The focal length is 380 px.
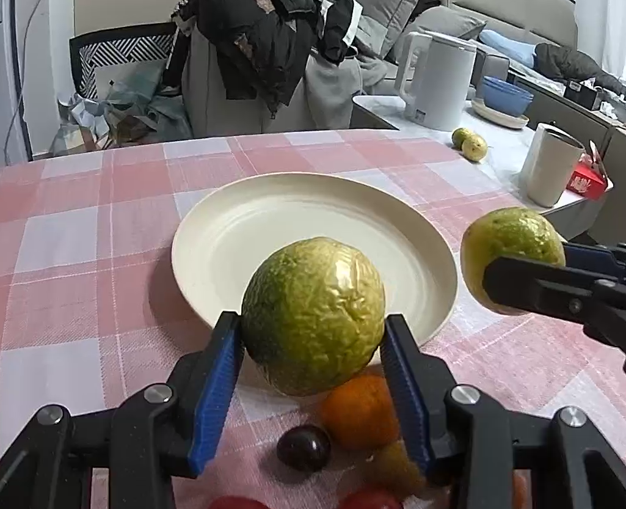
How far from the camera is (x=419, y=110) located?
0.82 meters

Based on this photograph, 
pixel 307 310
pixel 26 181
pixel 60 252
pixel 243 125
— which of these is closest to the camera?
pixel 307 310

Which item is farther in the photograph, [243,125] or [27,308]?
[243,125]

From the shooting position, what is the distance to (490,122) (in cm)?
99.0

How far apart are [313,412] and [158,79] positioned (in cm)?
177.4

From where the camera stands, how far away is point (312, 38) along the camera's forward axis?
1113 mm

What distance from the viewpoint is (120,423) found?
0.07 metres

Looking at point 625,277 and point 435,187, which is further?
point 435,187

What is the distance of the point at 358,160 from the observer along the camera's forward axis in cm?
43.6

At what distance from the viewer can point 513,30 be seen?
2.16 m

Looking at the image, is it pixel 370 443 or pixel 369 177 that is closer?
pixel 370 443

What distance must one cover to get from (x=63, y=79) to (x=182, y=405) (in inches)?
63.92

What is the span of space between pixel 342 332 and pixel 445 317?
5.46 inches

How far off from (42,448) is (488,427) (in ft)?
0.30

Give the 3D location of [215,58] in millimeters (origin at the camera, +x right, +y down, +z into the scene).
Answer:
(-295, -582, 989)

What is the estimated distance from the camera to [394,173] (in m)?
0.42

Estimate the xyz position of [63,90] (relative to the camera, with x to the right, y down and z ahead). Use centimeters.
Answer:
(-100.5, -63.7, 115.8)

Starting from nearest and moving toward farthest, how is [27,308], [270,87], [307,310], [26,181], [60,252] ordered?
[307,310] → [27,308] → [60,252] → [26,181] → [270,87]

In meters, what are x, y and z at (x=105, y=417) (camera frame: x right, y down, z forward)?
(-0.049, 0.040, 0.073)

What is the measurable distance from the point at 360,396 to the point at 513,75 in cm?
188.5

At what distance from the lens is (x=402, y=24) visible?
1.39 metres

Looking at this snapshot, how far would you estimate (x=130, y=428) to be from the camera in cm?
6.6
